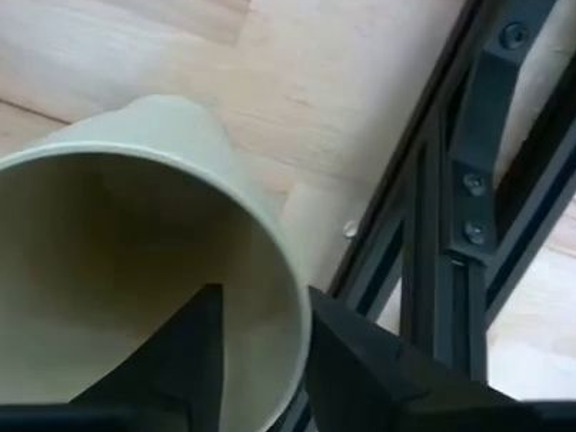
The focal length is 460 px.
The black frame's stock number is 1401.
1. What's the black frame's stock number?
The black frame's stock number is 1401.
2. Tell me how far into the scene the point at (92, 235) sits, measured from the camera. A rough figure will do. Write numbers in words.
Sixteen centimetres
3. What's the depth to the small beige cup @ (86, 256)? A rough figure will do. Write numbers in words.
Fifteen centimetres
4. How far back from the lens is the point at (306, 195)? A rough figure will do. Write numbers in words.
Twenty-three centimetres
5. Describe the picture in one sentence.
Dark gripper fingers are at the rim of a pale, open round container on a light wooden surface, next to a black frame with bolts.
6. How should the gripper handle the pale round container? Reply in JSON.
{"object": "pale round container", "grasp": "pinch the rim with one finger inside and one outside", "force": "gentle", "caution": "avoid hitting the black metal frame beside it"}
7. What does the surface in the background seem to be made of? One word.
Wood
